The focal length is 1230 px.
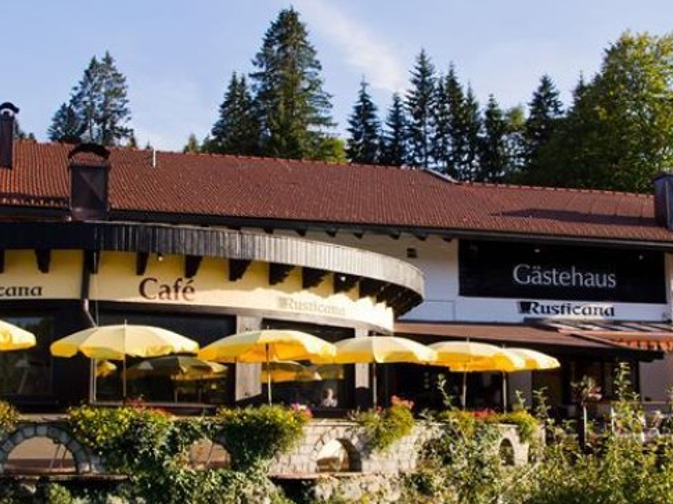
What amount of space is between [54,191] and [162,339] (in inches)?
488

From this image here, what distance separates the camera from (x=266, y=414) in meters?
17.9

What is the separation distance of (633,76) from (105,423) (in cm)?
4165

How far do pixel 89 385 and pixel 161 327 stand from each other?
1.67 metres

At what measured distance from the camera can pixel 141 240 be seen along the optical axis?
21.2 meters

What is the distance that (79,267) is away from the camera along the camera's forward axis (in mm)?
21571

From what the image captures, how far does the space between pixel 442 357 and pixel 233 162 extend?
15.3 m

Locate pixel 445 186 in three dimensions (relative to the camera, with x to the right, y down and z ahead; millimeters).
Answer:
(3332, -2018, 37742)

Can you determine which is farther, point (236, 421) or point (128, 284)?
point (128, 284)

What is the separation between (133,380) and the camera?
21.6m

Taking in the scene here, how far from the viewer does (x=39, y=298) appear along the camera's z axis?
70.5ft

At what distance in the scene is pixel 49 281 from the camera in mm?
21520

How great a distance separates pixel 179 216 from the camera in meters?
29.8

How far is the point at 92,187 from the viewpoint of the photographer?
2514cm

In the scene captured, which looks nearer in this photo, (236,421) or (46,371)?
(236,421)

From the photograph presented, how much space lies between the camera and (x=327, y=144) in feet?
223

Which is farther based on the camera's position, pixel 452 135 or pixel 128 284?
pixel 452 135

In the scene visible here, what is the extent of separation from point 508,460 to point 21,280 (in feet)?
33.9

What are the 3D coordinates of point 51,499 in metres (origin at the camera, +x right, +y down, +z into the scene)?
(-3.73, 3.24, 16.08)

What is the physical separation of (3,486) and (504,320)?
18.7 m

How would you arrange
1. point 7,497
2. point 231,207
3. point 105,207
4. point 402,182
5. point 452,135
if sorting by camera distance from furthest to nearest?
point 452,135
point 402,182
point 231,207
point 105,207
point 7,497

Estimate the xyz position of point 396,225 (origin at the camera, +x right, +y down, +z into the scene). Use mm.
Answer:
(1569, -704, 32075)

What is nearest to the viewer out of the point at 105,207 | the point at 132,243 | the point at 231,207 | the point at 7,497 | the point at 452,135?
the point at 7,497
